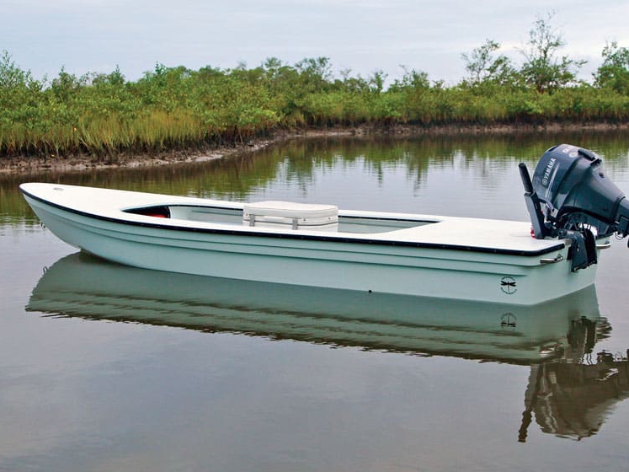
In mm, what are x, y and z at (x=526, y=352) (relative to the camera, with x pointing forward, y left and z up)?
(6045, -1407, -774)

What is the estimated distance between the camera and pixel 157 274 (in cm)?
865

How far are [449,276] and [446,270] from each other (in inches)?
2.3

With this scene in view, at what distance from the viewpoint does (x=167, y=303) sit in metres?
7.60

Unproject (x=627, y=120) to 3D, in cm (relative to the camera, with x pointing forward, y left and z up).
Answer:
(3883, -1340, 492)

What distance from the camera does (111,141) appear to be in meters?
19.0

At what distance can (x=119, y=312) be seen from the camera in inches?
290

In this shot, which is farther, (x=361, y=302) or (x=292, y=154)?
(x=292, y=154)

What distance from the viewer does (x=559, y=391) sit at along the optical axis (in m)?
5.29

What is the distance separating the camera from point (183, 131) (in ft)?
69.5

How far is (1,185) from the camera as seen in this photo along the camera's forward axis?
52.0 feet

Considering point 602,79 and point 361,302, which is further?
point 602,79

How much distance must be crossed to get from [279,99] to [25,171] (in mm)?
17182

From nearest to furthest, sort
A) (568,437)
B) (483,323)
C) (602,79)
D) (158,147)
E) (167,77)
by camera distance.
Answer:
(568,437)
(483,323)
(158,147)
(167,77)
(602,79)

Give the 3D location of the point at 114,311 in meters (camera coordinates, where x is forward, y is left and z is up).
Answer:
(7.40, 1.59, -0.60)

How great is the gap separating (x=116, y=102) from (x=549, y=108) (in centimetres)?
2239

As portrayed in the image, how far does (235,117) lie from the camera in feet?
80.6

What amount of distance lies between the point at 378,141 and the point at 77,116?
13830mm

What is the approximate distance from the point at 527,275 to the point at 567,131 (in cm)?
3134

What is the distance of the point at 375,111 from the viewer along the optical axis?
120 ft

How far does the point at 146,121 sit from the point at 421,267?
1355 cm

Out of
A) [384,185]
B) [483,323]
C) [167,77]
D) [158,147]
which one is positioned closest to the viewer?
[483,323]

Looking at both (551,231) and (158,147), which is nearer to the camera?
(551,231)
